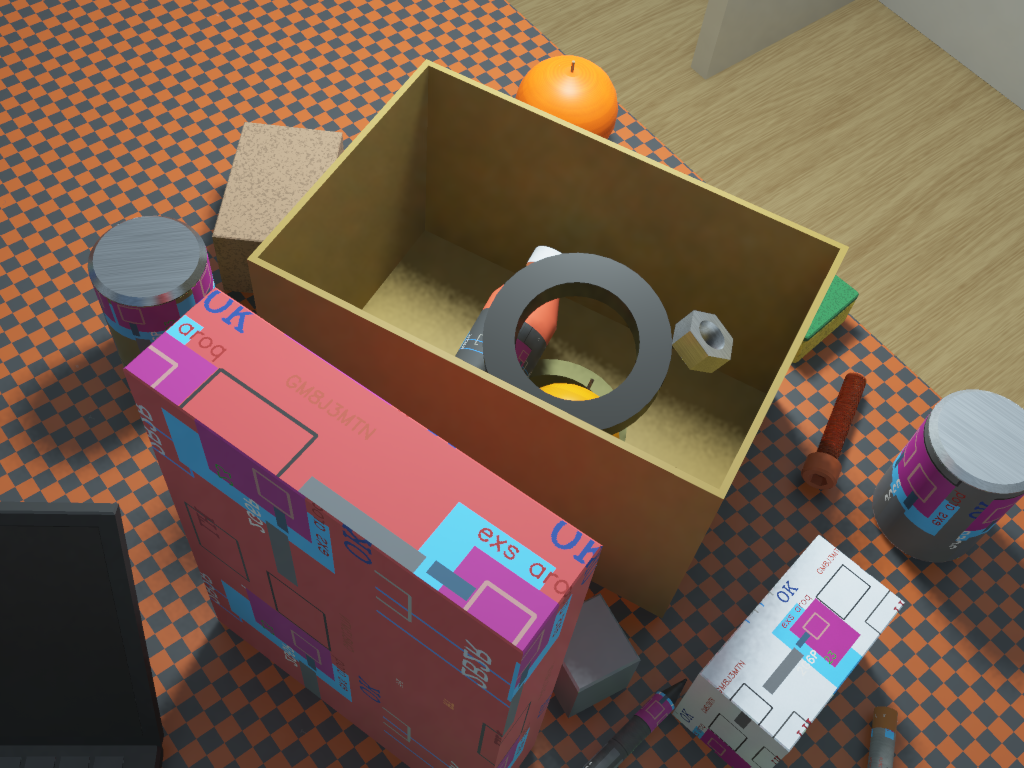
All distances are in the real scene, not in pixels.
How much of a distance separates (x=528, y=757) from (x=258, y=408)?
12.76 inches

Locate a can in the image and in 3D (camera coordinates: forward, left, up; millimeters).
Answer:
[953,477], at (690, -268, -57)

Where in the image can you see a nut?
(702, 342)

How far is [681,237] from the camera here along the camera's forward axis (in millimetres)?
755

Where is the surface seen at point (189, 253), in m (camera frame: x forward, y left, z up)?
(0.728, 0.206, 0.083)

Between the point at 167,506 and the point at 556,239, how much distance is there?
326 millimetres

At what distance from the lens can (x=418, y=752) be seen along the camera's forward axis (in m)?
0.633

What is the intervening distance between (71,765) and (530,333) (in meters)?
0.376

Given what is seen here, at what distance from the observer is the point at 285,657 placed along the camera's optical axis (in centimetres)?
67.0

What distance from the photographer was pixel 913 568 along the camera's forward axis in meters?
0.770

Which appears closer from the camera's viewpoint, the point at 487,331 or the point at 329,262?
the point at 487,331

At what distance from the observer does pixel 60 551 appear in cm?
55.9

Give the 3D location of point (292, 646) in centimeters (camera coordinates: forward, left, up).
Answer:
(63.9, 12.3, -14.7)

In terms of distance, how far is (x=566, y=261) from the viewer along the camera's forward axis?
70.5 cm

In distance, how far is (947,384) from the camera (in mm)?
1797

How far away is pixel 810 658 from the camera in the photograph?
0.647 meters

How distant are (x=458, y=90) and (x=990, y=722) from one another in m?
0.530

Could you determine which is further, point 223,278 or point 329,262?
point 223,278

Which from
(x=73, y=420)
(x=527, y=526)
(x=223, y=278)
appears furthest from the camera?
(x=223, y=278)
